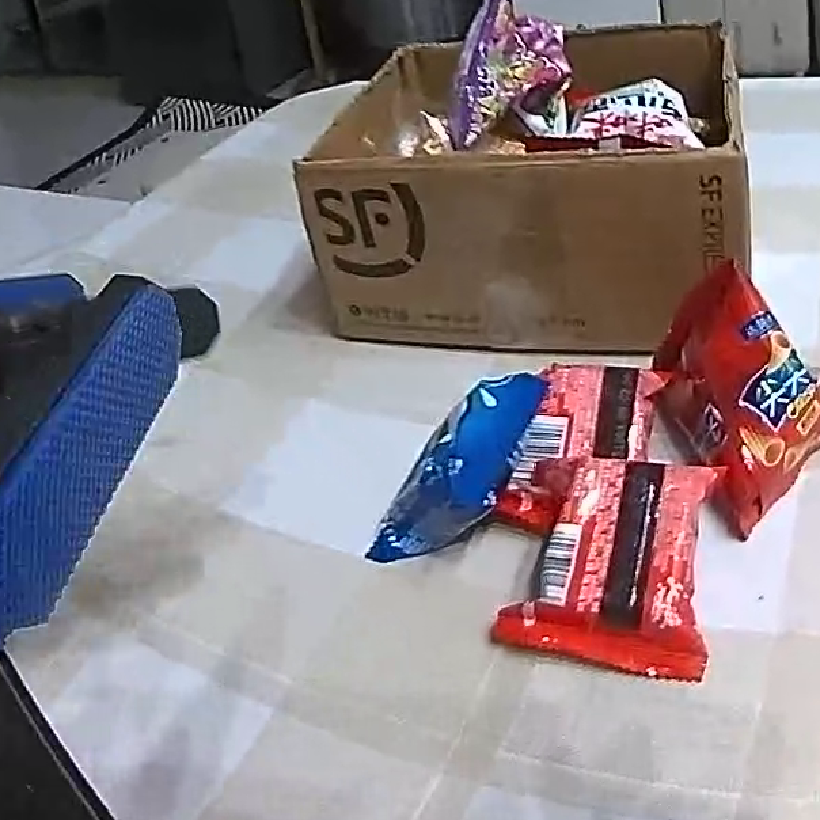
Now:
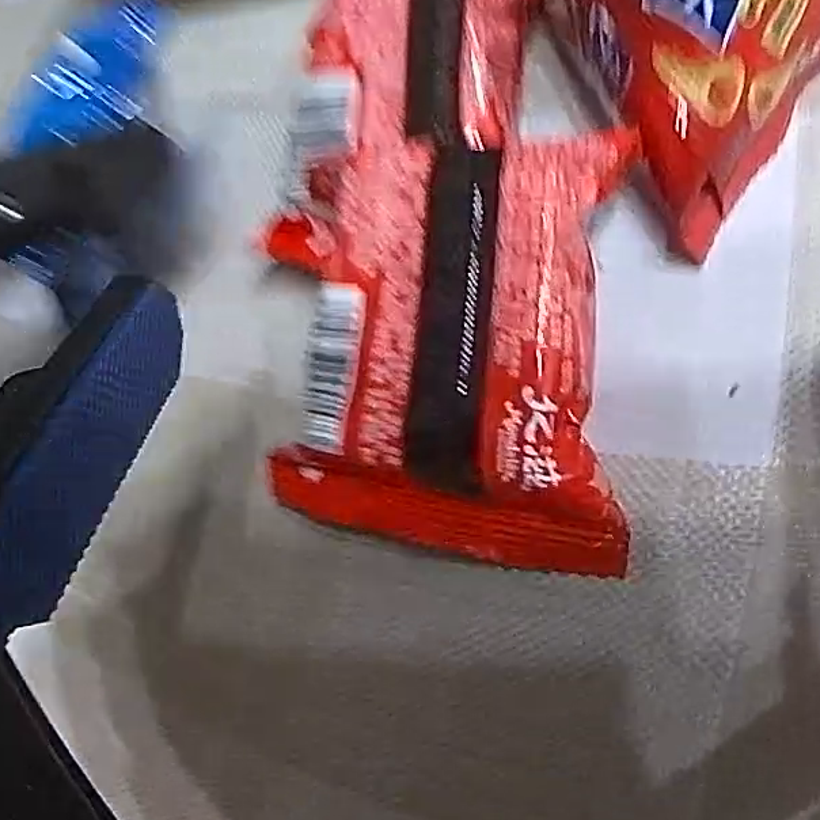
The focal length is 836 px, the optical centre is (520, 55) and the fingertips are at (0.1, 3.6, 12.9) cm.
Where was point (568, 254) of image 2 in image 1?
[692, 519]
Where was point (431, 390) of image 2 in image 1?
[618, 577]
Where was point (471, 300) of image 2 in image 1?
[644, 536]
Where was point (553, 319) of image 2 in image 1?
[683, 547]
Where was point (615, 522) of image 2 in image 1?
[702, 651]
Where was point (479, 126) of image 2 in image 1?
[637, 454]
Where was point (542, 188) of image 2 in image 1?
[683, 487]
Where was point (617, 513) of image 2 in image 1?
[703, 646]
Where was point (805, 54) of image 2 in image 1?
[815, 439]
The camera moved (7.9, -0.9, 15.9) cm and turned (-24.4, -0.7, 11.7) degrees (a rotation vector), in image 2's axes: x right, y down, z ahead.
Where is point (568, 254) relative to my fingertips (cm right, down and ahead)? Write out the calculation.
In image 1: (692, 519)
Lens distortion: too large to triangulate
Depth ≈ 15.9 cm
Right of the camera = (x - centre x) · depth / focal length = (568 - 520) · 15.9 / 836 = 0.9 cm
Down from the camera = (y - centre y) · depth / focal length = (254 - 55) · 15.9 / 836 = 3.8 cm
Offset = (right, down, depth) - fingertips = (0.9, 3.8, 15.9) - (0.1, 3.6, 12.9) = (0.8, 0.2, 3.0) cm
Between the fingers? no
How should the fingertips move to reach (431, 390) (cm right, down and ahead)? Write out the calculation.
In image 1: (618, 577)
Lens distortion: too large to triangulate
Depth ≈ 14.8 cm
Right of the camera ≈ -1.7 cm
Down from the camera ≈ 6.3 cm
Offset = (right, down, depth) - fingertips = (-1.7, 6.3, 14.8) - (0.1, 3.6, 12.9) = (-1.8, 2.7, 1.9) cm
Between the fingers? no
